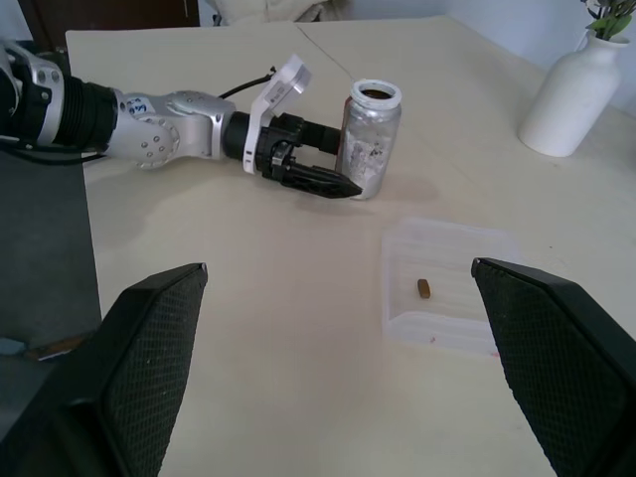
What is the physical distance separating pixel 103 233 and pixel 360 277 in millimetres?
218

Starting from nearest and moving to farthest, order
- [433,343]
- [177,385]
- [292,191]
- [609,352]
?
[609,352] → [177,385] → [433,343] → [292,191]

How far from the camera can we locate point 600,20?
405mm

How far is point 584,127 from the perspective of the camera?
473 mm

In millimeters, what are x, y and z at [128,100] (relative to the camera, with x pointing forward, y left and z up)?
(327, 155, 115)

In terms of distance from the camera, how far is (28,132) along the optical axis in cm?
28.2

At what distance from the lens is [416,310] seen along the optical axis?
0.304 m

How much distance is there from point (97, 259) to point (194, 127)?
0.464 ft

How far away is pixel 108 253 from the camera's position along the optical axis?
314mm

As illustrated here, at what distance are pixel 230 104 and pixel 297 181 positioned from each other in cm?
10.0

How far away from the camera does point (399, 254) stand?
34.3 centimetres

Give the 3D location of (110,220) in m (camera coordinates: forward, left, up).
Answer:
(0.340, 0.177, 0.015)

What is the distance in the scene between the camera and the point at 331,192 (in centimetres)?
36.1

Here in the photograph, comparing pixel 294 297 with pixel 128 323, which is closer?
pixel 128 323

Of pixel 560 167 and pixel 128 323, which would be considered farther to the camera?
pixel 560 167

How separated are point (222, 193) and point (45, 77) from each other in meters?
0.163

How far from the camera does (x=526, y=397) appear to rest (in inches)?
3.11

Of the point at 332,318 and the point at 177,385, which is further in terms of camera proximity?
the point at 332,318

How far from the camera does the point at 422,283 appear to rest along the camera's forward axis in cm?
31.9

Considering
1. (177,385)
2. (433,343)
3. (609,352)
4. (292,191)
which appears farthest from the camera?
(292,191)

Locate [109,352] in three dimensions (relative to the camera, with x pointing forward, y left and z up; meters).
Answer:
(0.060, 0.032, -0.018)

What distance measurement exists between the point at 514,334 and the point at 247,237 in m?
0.279
